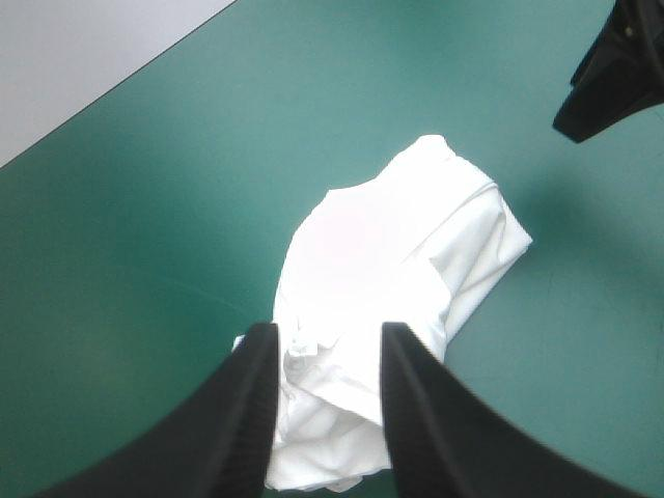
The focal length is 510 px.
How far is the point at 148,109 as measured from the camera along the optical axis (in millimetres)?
557

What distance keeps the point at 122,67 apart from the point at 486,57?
1.301ft

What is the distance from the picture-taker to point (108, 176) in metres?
0.54

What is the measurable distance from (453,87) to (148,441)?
472mm

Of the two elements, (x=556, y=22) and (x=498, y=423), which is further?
(x=556, y=22)

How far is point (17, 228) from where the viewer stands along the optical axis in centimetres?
53.3

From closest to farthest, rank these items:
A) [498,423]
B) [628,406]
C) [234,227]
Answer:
[498,423], [628,406], [234,227]

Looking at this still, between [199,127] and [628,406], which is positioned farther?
[199,127]

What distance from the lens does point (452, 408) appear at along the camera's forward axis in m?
0.08

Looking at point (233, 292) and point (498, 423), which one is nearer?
point (498, 423)

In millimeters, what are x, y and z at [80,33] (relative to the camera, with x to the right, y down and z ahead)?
(-262, -201, 549)

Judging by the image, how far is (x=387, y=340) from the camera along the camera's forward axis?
0.11 metres

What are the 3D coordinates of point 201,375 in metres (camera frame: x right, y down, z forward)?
(-0.107, 0.129, 0.439)

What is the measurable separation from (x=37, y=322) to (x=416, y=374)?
19.53 inches

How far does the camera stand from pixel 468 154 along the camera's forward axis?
461 millimetres

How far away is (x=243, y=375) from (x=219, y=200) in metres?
0.42

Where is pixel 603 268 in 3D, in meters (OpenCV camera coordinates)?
(0.217, 0.035, 0.408)

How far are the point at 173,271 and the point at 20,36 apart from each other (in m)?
0.29

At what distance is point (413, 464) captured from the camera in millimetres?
85

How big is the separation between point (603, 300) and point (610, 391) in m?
0.07

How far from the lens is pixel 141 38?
583mm

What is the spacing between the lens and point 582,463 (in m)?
0.36

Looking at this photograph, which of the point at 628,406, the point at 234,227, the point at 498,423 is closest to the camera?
the point at 498,423
